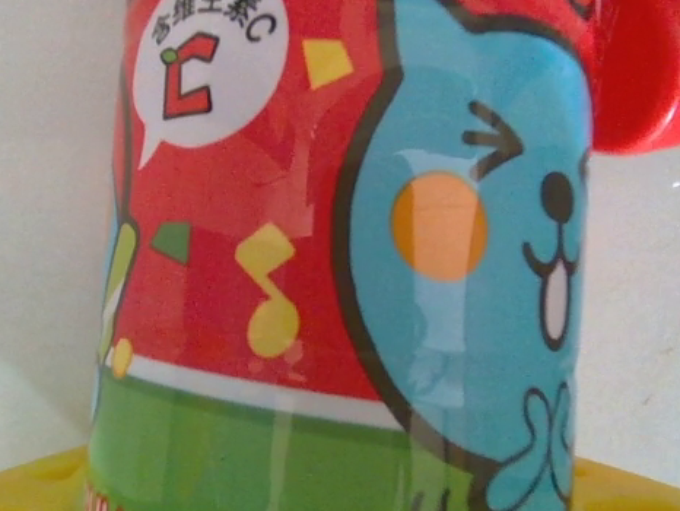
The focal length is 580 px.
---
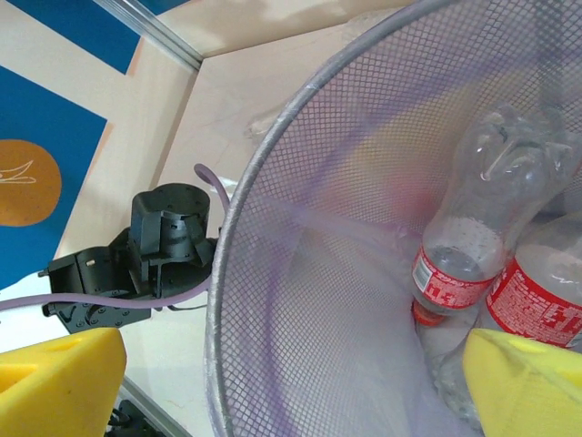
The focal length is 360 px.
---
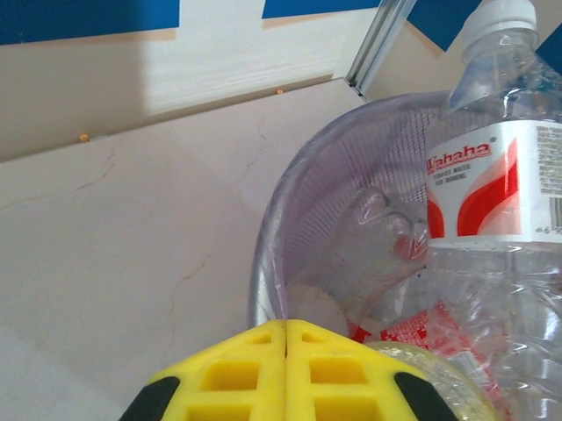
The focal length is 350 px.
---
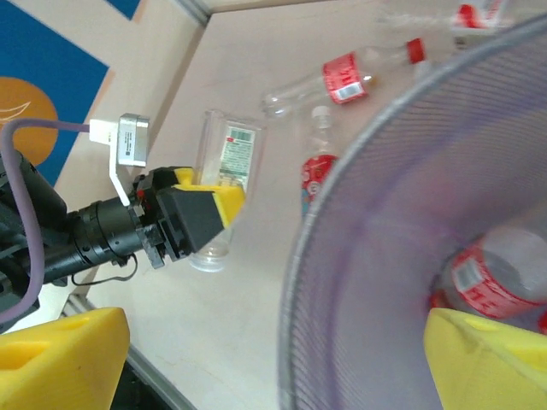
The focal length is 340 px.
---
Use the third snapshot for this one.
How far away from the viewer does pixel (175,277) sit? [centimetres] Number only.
38.4

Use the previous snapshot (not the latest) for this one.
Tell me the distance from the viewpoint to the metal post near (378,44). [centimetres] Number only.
65.1

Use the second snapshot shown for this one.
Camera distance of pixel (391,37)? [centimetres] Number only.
17.7

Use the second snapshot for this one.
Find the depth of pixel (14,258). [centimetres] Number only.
66.9

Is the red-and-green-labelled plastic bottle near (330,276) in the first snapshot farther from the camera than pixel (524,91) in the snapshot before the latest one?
no

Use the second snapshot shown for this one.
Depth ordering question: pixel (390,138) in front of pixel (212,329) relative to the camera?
no

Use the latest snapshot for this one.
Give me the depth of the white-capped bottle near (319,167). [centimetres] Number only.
43.6

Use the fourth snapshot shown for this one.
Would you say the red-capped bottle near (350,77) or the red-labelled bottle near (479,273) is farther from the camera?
red-capped bottle

